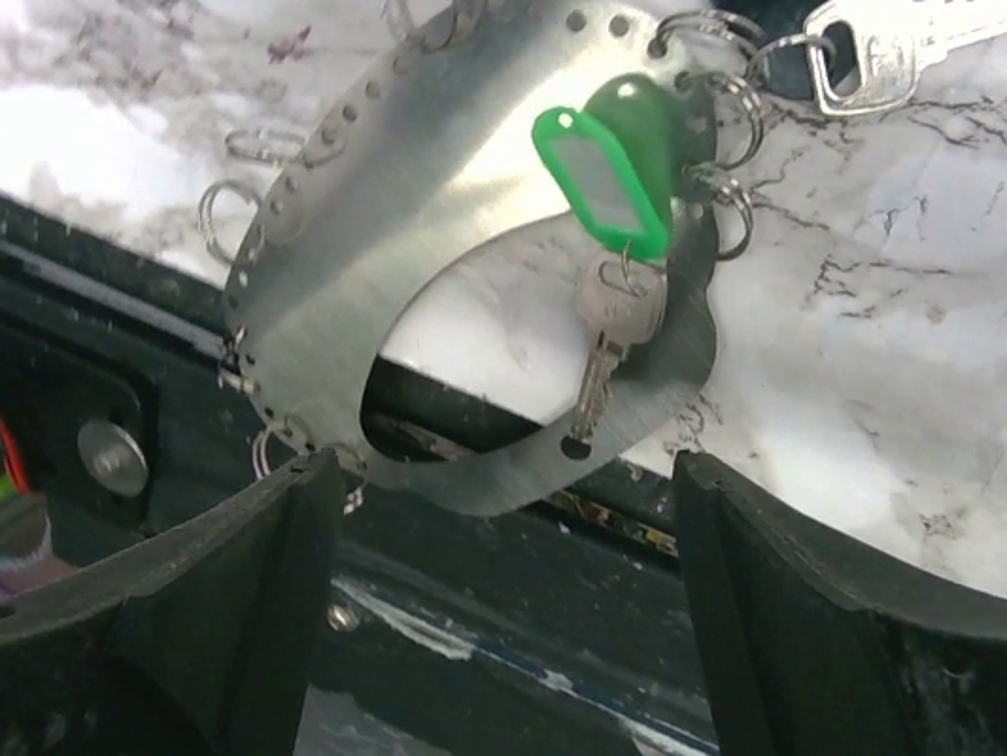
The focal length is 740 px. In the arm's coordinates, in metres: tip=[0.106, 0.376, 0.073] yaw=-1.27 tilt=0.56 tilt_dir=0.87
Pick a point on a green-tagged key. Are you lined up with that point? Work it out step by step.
Green-tagged key: pixel (588, 174)
Going straight down, the gripper lands at: (579, 371)
Gap right in the picture ≈ 0.005 m
Gap up in the picture ≈ 0.053 m
Picture right, in the arm's axes = (cos(yaw), sin(yaw)) = (cos(-1.27), sin(-1.27)) = (0.296, -0.955)
Picture up, in the arm's axes = (-sin(yaw), cos(yaw)) = (0.955, 0.296)
Move = gap right × picture right + gap up × picture up = 0.005 × (0.296, -0.955) + 0.053 × (0.955, 0.296) = (0.052, 0.011) m
Target = tip + move = (0.106, 0.376) + (0.052, 0.011) = (0.158, 0.387) m
Length of the move = √(0.052² + 0.011²) = 0.053 m
Lined up (within 0.02 m)? 0.053 ≥ 0.02, so no
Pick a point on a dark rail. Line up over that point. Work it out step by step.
Dark rail: pixel (490, 656)
Going straight down, the gripper lands at: (579, 371)
Gap right in the picture ≈ -0.033 m
Gap up in the picture ≈ -0.113 m
Picture right, in the arm's axes = (cos(yaw), sin(yaw)) = (cos(-1.27), sin(-1.27)) = (0.296, -0.955)
Picture up, in the arm's axes = (-sin(yaw), cos(yaw)) = (0.955, 0.296)
Move = gap right × picture right + gap up × picture up = -0.033 × (0.296, -0.955) + (-0.113) × (0.955, 0.296) = (-0.118, -0.002) m
Target = tip + move = (0.106, 0.376) + (-0.118, -0.002) = (-0.012, 0.374) m
Length of the move = √((-0.118)² + (-0.002)²) = 0.118 m
Lined up already (within 0.02 m)? 0.118 ≥ 0.02, so no
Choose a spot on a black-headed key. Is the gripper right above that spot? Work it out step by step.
Black-headed key: pixel (896, 23)
Going straight down, the gripper lands at: (579, 371)
Gap right in the picture ≈ 0.066 m
Gap up in the picture ≈ 0.083 m
Picture right, in the arm's axes = (cos(yaw), sin(yaw)) = (cos(-1.27), sin(-1.27)) = (0.296, -0.955)
Picture up, in the arm's axes = (-sin(yaw), cos(yaw)) = (0.955, 0.296)
Move = gap right × picture right + gap up × picture up = 0.066 × (0.296, -0.955) + 0.083 × (0.955, 0.296) = (0.099, -0.038) m
Target = tip + move = (0.106, 0.376) + (0.099, -0.038) = (0.205, 0.338) m
Length of the move = √(0.099² + (-0.038)²) = 0.106 m
Lined up (within 0.02 m)? 0.106 ≥ 0.02, so no
